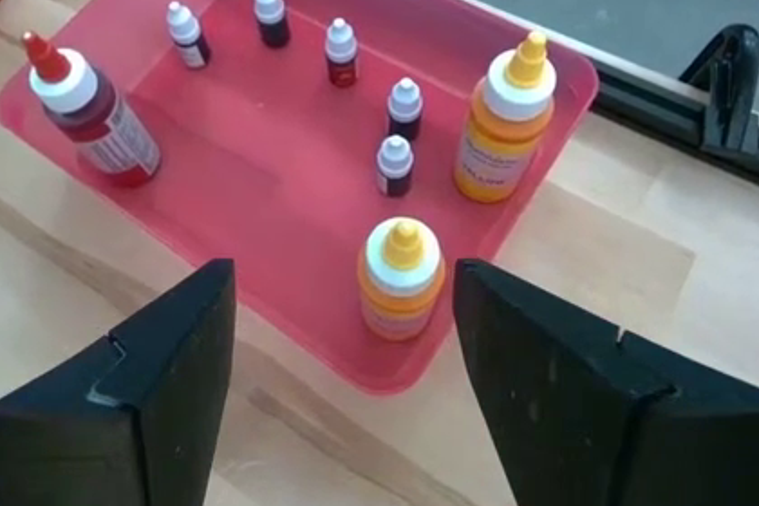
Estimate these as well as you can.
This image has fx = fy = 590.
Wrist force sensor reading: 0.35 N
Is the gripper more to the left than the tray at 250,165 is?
Nope.
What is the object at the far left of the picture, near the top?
It is a bottle of dark red liquid with a white cap and a red tip.
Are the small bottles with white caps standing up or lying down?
Standing upright
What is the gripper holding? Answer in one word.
Nothing
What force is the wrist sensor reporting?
The wrist sensor is reporting a force of 0.35 N.
